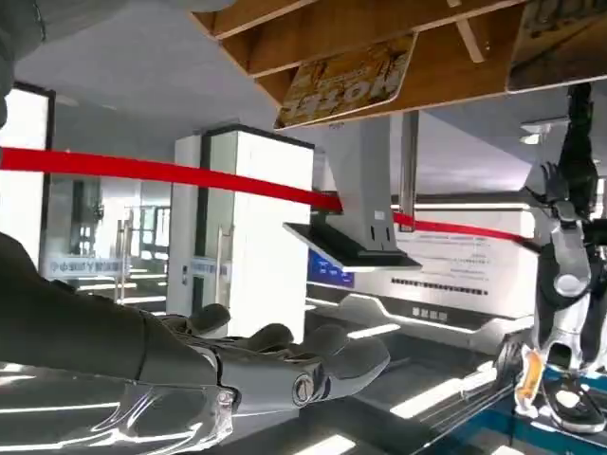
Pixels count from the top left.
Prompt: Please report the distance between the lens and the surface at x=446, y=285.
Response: About 783.2 cm.

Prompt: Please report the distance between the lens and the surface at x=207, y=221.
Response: About 378.1 cm.

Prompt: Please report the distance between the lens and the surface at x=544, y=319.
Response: About 168.8 cm.

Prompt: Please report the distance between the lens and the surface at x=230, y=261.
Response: About 345.4 cm.

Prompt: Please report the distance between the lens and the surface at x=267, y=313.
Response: About 373.8 cm.

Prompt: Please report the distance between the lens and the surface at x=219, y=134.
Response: About 371.5 cm.

